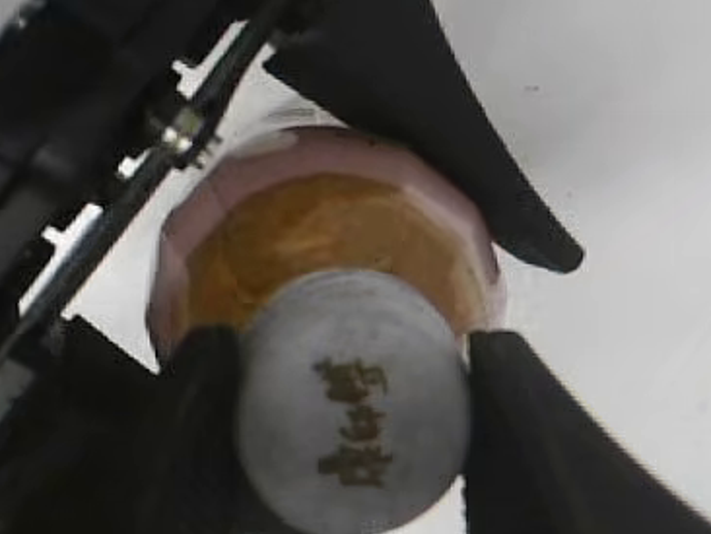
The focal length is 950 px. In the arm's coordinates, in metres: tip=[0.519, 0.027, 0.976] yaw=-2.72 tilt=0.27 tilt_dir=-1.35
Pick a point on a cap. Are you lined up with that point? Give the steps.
Cap: pixel (352, 400)
Where the gripper would land: (357, 404)
Gap right in the picture: about -0.002 m
Gap up in the picture: about 0.006 m
Picture right, in the arm's axes = (cos(yaw), sin(yaw)) = (cos(-2.72), sin(-2.72)) = (-0.912, -0.409)
Picture up, in the arm's axes = (-sin(yaw), cos(yaw)) = (0.409, -0.912)
Move = gap right * picture right + gap up * picture up = -0.002 * (-0.912, -0.409) + 0.006 * (0.409, -0.912) = (0.004, -0.005) m
Target = tip + move = (0.519, 0.027) + (0.004, -0.005) = (0.523, 0.022) m
Length of the move = sqrt(0.004^2 + (-0.005)^2) = 0.006 m
Lined up (within 0.02 m)? 0.006 < 0.02, so yes
